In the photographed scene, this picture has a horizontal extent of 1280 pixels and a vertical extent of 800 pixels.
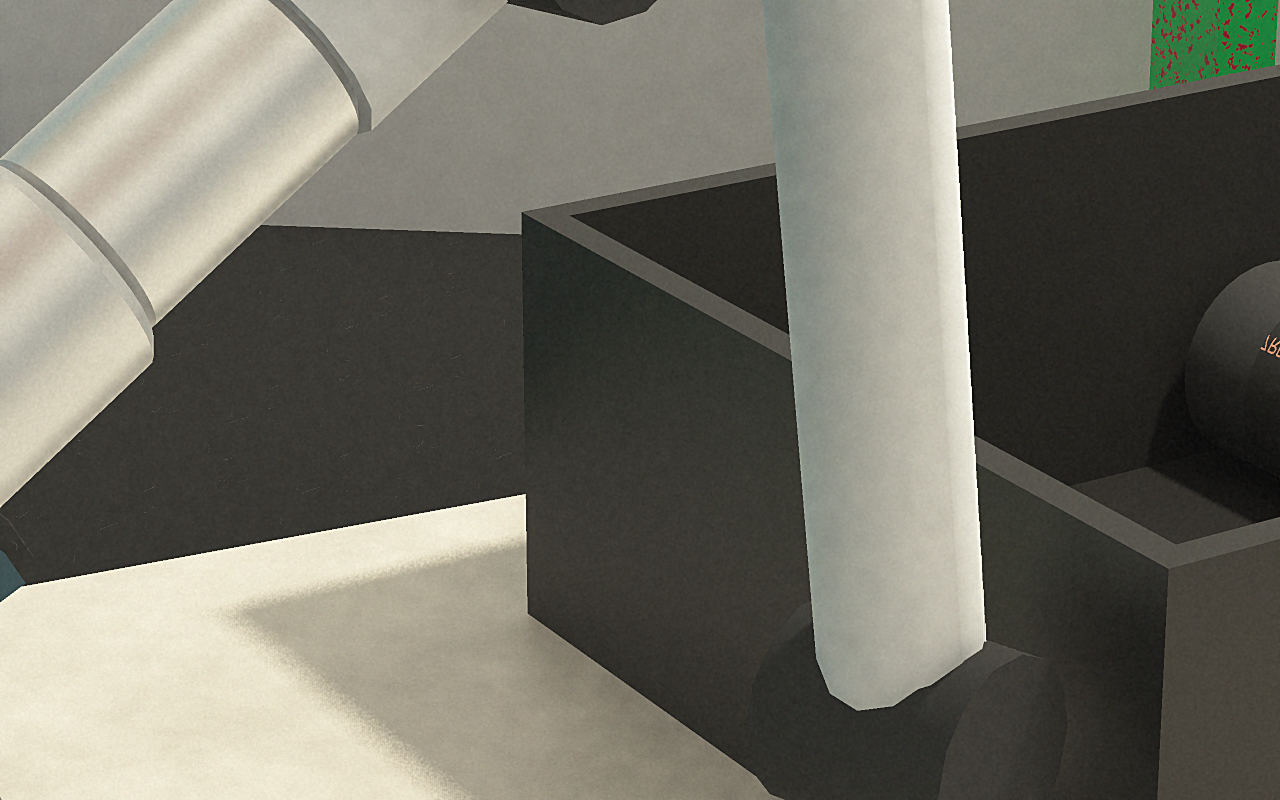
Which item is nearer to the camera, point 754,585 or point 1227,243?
point 754,585

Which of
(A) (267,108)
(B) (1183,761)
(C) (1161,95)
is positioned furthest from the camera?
(C) (1161,95)

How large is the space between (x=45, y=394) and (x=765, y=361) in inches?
22.60

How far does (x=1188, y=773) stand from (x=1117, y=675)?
1.49 inches

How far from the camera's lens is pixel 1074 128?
1.644m

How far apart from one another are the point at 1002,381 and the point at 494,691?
27.9 cm

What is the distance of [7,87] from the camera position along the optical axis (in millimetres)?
4153

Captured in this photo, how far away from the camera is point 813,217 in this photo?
1.148 metres

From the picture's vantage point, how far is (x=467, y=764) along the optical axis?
57.75 inches

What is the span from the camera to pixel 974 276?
164.1 cm

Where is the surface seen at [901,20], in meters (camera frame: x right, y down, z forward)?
(0.074, -0.107, 1.117)

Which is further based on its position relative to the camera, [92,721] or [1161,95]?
[1161,95]

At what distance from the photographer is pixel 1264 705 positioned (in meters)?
1.252

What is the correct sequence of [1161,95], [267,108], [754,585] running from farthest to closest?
[1161,95], [754,585], [267,108]

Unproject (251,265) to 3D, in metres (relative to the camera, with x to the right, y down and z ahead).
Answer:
(-0.397, -0.138, 4.056)

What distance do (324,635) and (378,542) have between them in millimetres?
94

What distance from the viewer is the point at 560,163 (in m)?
4.110

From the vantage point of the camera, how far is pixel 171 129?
0.860m

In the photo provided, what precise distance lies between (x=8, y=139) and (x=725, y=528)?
283.9 cm

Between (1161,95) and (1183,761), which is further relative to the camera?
(1161,95)

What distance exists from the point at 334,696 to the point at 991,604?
0.325 meters

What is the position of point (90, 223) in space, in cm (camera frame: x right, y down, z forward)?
(-11.8, -3.8, 85.2)

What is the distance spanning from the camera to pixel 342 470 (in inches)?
139.48
